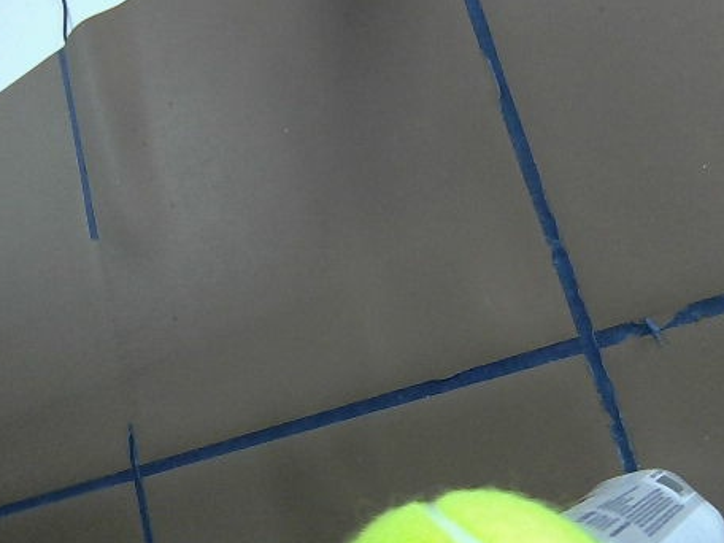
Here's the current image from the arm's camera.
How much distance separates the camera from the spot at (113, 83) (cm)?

Roughly 66 cm from the viewpoint.

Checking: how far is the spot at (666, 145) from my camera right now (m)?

It's about 0.40 m away.

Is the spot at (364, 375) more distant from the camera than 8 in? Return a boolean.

True

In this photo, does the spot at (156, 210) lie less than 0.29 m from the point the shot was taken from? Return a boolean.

False

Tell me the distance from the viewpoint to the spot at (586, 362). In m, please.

Close to 0.42 m.

